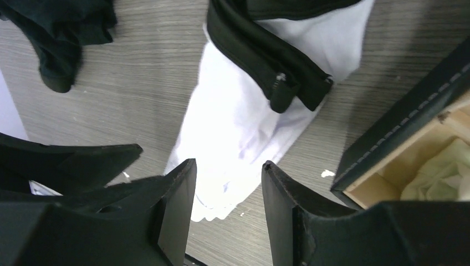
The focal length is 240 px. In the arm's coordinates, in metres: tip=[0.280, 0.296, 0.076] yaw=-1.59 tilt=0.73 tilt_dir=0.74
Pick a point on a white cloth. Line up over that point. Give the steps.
White cloth: at (237, 135)
Where the gripper would land: (254, 144)
Gap right in the picture ~ -0.014 m
Gap up in the picture ~ 0.005 m
Picture right, in the arm's axes = (cos(yaw), sin(yaw)) = (cos(-1.59), sin(-1.59)) = (-0.019, -1.000)
Picture up, in the arm's axes = (-sin(yaw), cos(yaw)) = (1.000, -0.019)
Move = gap right * picture right + gap up * picture up = -0.014 * (-0.019, -1.000) + 0.005 * (1.000, -0.019) = (0.005, 0.014) m
New position = tip + move = (0.280, 0.296) + (0.005, 0.014) = (0.285, 0.310) m
Length of the move = sqrt(0.005**2 + 0.014**2) = 0.015 m
Lined up before the move (within 0.02 m)? 0.015 < 0.02, so yes
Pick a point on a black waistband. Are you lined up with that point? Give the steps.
Black waistband: at (287, 76)
Where the gripper would land: (254, 144)
Gap right in the picture ~ 0.027 m
Gap up in the picture ~ 0.054 m
Picture right, in the arm's axes = (cos(yaw), sin(yaw)) = (cos(-1.59), sin(-1.59)) = (-0.019, -1.000)
Picture up, in the arm's axes = (-sin(yaw), cos(yaw)) = (1.000, -0.019)
Move = gap right * picture right + gap up * picture up = 0.027 * (-0.019, -1.000) + 0.054 * (1.000, -0.019) = (0.053, -0.028) m
New position = tip + move = (0.280, 0.296) + (0.053, -0.028) = (0.333, 0.268) m
Length of the move = sqrt(0.053**2 + (-0.028)**2) = 0.060 m
Lined up (within 0.02 m)? 0.060 >= 0.02, so no
